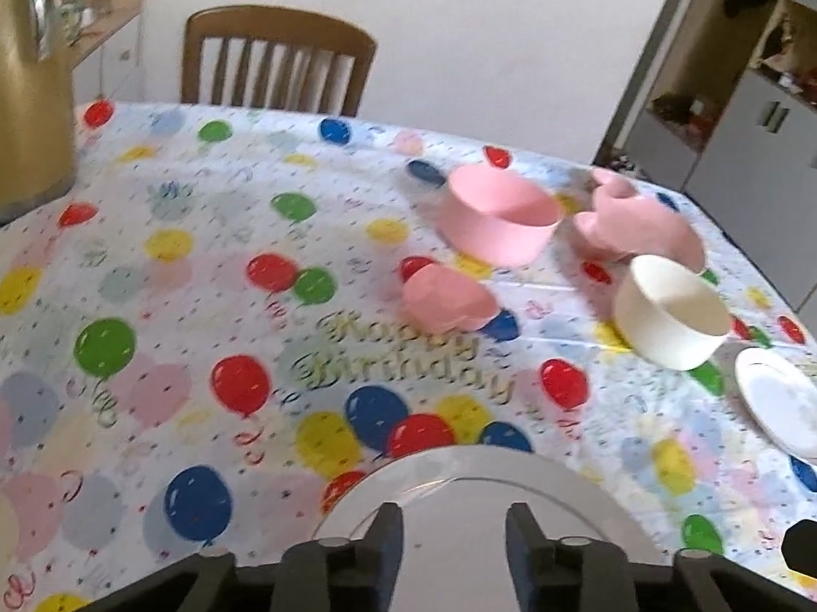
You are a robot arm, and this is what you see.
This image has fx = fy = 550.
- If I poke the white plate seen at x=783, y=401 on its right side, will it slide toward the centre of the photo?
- yes
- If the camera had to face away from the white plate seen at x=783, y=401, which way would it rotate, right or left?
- left
